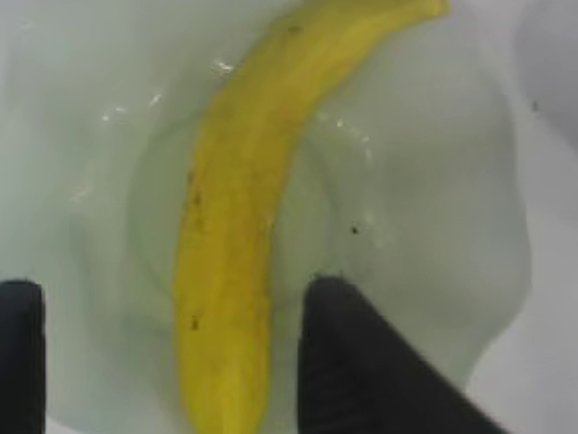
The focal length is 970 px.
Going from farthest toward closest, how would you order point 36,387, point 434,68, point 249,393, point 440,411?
point 434,68 → point 249,393 → point 36,387 → point 440,411

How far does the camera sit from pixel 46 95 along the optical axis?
38.2 cm

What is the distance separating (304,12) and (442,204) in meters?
0.099

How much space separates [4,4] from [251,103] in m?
0.127

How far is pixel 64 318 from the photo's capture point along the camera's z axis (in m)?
0.387

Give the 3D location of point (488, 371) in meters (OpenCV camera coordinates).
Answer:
(0.083, 0.065, 0.444)

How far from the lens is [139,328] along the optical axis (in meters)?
0.409

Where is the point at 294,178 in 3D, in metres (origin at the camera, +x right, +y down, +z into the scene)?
(0.003, -0.017, 0.435)

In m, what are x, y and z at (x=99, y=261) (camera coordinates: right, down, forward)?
(-0.080, 0.019, 0.412)

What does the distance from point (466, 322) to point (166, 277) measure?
0.122 metres

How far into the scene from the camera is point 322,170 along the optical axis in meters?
0.438

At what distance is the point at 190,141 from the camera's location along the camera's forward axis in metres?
0.426

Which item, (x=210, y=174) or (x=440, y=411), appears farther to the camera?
(x=210, y=174)

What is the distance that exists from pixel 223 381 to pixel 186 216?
67 millimetres

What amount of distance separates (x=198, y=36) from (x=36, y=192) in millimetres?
98

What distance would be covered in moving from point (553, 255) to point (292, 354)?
125 millimetres

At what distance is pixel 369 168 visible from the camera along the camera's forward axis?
441 mm

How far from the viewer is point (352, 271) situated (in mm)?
436

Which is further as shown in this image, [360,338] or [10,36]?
[10,36]

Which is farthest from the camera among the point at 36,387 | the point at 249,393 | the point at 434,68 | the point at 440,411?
the point at 434,68

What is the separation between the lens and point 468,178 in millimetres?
411

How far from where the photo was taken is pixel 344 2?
1.289ft

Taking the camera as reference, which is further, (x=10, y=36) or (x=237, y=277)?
(x=10, y=36)
